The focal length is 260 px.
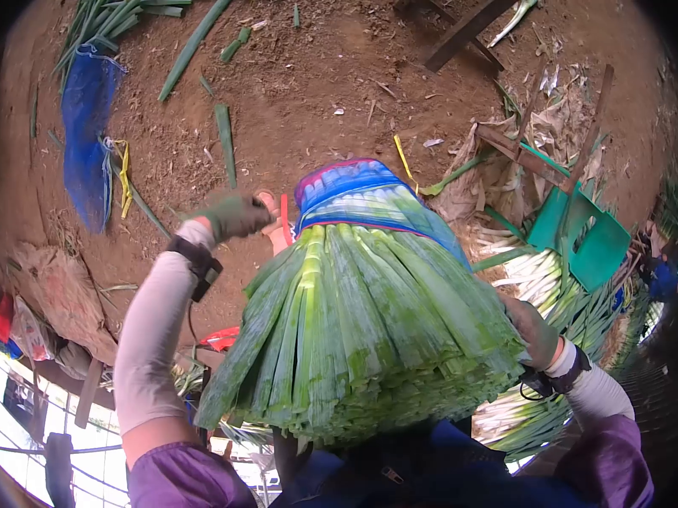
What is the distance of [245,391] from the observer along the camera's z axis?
22.9 centimetres

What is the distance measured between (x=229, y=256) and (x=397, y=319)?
78.3 cm

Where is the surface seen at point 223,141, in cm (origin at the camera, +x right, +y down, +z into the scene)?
(-30.6, -30.3, 60.3)

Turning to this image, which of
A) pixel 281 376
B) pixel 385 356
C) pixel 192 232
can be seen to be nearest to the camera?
pixel 385 356

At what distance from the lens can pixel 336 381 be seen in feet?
0.710

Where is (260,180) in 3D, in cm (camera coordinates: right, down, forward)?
(-22.3, -21.3, 70.6)

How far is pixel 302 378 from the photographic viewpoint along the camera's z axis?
0.227m

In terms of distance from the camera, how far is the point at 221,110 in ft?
1.778

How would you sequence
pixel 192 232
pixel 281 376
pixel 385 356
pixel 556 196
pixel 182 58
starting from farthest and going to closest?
pixel 556 196
pixel 182 58
pixel 192 232
pixel 281 376
pixel 385 356

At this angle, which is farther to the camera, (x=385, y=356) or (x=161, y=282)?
(x=161, y=282)

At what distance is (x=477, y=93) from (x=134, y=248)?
133.8 cm

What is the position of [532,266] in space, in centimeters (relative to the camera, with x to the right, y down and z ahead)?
(73.1, 4.1, 78.5)

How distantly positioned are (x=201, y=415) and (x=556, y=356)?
0.378 metres

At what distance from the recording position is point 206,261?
0.306 m

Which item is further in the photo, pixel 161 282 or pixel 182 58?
pixel 182 58

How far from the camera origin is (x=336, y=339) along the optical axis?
0.824 ft

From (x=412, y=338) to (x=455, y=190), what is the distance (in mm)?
778

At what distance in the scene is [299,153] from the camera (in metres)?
0.671

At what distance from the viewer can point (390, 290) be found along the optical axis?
0.242 meters

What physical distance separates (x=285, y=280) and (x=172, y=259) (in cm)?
15.1

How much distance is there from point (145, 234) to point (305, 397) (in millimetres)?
905

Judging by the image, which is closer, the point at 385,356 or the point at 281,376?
the point at 385,356

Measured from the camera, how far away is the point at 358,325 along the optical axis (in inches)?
8.31
